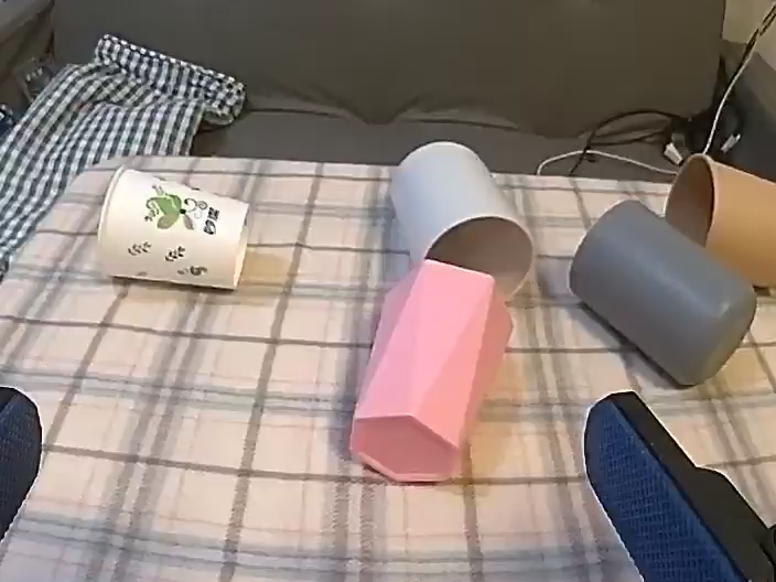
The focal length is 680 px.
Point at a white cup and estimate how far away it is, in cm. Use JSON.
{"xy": [160, 228], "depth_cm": 38.3}
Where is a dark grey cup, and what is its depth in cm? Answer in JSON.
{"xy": [644, 278], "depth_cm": 34.5}
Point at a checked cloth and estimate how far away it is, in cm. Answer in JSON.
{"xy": [129, 99], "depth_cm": 100.2}
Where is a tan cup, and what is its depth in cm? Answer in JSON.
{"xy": [742, 218], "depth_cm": 37.5}
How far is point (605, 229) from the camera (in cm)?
37.0
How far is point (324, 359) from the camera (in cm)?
36.6
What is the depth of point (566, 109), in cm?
105.4
